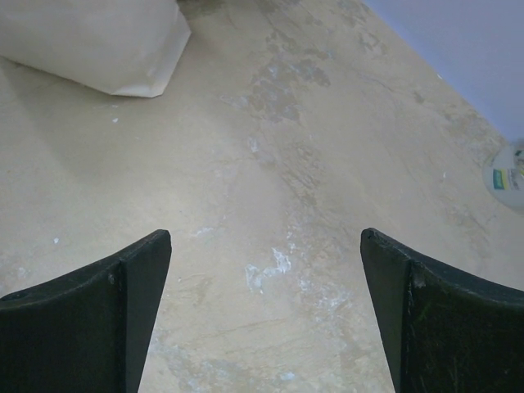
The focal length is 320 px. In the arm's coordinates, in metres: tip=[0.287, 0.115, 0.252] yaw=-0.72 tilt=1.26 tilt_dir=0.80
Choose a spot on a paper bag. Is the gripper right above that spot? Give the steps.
Paper bag: at (119, 47)
Spot straight below the gripper: (235, 287)
Gap right in the image ≈ -0.139 m
Gap up in the image ≈ 0.242 m
Image right, in the arm's axes = (cos(yaw), sin(yaw)) = (cos(-0.72), sin(-0.72)) = (0.752, -0.659)
Image up, in the arm's axes = (-sin(yaw), cos(yaw)) = (0.659, 0.752)
Move = gap right × image right + gap up × image up = -0.139 × (0.752, -0.659) + 0.242 × (0.659, 0.752) = (0.055, 0.274) m
Goal = tip + move = (0.287, 0.115) + (0.055, 0.274) = (0.342, 0.389) m
Length of the move = √(0.055² + 0.274²) = 0.279 m
Lined up (within 0.02 m)? 0.279 ≥ 0.02, so no
